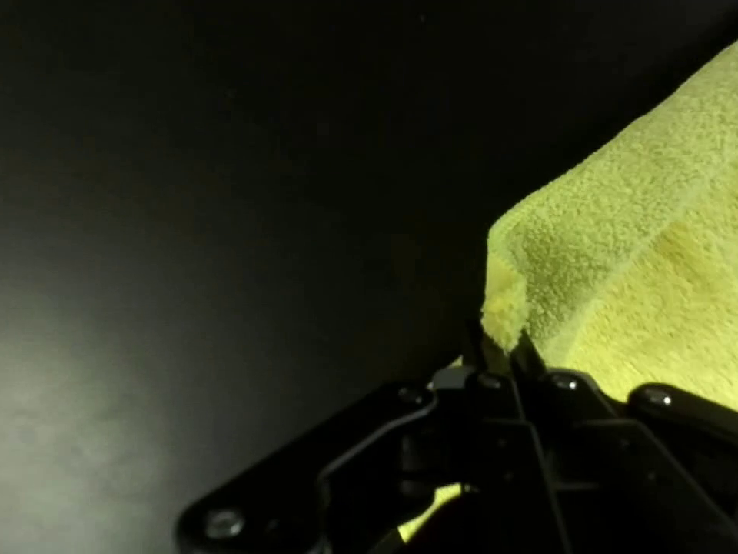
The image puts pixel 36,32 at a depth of 0.22 meters.
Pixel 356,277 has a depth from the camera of 0.25 meters.
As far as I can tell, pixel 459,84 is 0.24 meters from the camera.
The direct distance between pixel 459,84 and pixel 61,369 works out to 0.21 meters.
